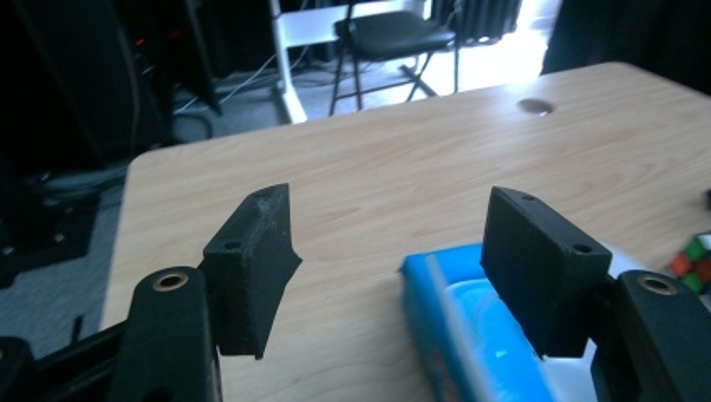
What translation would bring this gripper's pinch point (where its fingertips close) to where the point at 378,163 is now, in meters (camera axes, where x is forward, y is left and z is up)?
(0.320, -0.018, 0.051)

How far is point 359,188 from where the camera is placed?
0.40m

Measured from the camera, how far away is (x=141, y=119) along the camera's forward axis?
129.0 cm

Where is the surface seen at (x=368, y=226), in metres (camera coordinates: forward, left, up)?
(0.354, -0.014, -0.026)

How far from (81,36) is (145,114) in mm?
289

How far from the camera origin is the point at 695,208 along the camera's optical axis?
1.181ft

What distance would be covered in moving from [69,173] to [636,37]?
2.00 metres

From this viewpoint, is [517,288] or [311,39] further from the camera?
[311,39]

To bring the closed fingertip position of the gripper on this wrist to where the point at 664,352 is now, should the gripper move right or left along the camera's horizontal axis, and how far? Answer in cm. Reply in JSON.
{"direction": "right", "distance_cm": 3.2}

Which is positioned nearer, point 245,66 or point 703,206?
point 703,206

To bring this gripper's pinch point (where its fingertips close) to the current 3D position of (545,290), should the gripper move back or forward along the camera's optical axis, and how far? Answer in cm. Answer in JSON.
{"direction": "back", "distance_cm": 3.8}

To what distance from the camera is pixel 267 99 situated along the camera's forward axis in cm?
181.1

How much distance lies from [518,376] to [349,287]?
0.16 m

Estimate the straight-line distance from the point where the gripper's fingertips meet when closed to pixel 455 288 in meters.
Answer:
0.12

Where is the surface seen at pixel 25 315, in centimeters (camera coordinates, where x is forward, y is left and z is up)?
(98.2, 89.3, -31.4)

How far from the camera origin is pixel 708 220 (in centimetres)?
34.8

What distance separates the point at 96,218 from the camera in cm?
125.7

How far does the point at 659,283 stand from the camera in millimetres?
63

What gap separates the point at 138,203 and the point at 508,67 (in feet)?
6.97

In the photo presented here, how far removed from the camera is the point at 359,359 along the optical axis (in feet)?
0.85

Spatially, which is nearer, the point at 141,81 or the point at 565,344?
the point at 565,344

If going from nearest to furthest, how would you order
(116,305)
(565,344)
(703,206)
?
(565,344)
(116,305)
(703,206)

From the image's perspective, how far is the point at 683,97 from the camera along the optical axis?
0.53 m

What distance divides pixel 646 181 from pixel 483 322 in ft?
1.09

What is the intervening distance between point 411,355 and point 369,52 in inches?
43.48

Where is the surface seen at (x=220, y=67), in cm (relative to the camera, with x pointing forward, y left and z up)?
(198.3, 73.1, 72.9)

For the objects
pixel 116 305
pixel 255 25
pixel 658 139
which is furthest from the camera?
pixel 255 25
